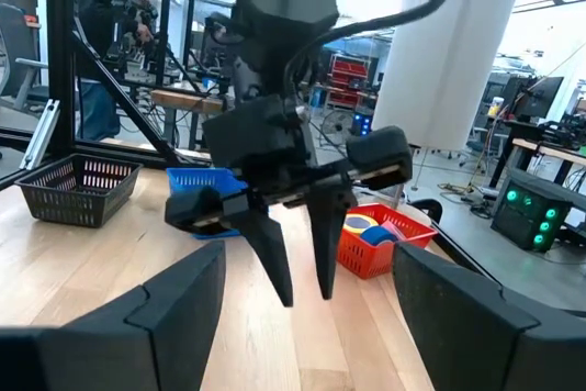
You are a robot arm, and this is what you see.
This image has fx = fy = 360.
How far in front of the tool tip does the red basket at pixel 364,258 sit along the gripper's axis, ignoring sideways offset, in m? 0.303m
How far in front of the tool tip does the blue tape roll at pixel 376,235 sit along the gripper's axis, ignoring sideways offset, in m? 0.319m
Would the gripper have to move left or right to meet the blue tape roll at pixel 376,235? right
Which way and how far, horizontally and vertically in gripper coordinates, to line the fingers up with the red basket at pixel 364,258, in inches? 3.8in right, 7.0in down
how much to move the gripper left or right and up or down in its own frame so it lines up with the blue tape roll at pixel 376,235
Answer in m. 0.115m right, 0.152m down
